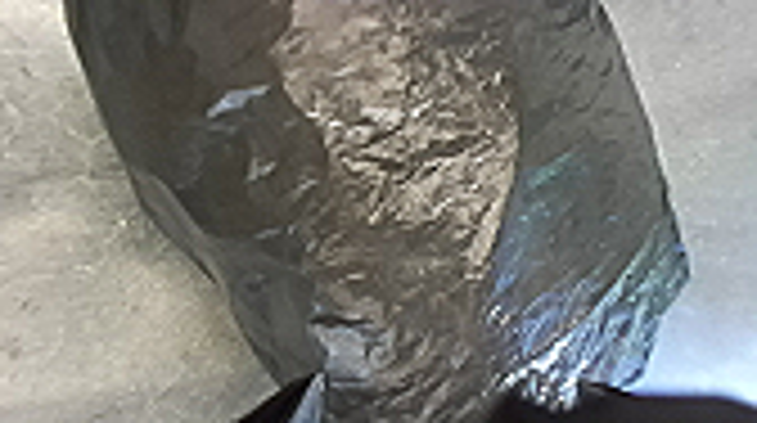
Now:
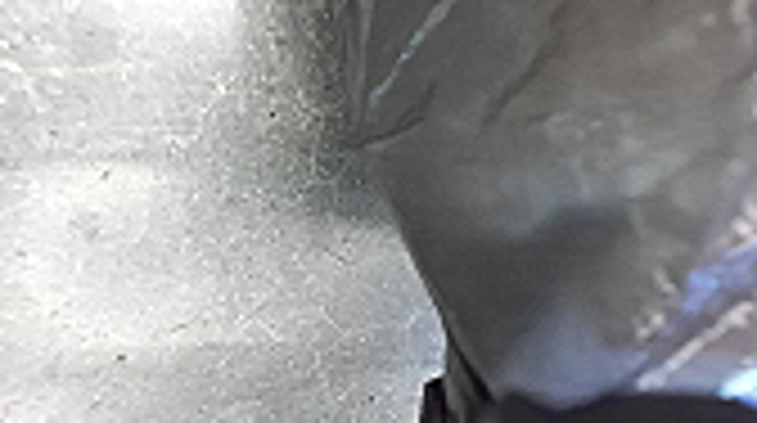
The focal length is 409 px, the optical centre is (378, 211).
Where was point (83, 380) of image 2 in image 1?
out of view
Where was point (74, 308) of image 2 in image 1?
out of view
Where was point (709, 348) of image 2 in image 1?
out of view
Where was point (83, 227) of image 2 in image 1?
[1, 362]
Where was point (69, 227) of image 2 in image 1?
out of view
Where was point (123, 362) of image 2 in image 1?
out of view
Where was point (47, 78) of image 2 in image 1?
out of view
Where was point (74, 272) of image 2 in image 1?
out of view
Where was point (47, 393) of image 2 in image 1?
out of view
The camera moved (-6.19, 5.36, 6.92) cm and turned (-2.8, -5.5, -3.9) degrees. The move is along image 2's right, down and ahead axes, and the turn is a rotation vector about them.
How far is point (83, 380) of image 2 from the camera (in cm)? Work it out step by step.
Same point in image 1: out of view, so can't triangulate
Estimated depth: about 19.3 cm
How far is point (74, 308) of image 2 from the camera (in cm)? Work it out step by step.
Same point in image 1: out of view, so can't triangulate
Estimated depth: about 18.9 cm
